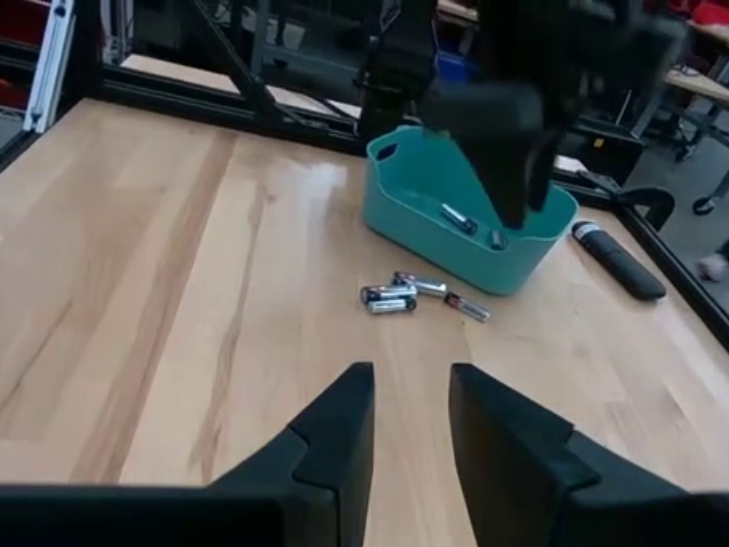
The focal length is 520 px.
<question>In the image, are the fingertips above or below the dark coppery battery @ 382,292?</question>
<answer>below</answer>
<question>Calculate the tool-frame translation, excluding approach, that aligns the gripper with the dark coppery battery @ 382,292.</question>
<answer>0.3 centimeters right, 10.3 centimeters down</answer>
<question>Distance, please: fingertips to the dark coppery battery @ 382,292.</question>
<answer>33.6 centimeters</answer>
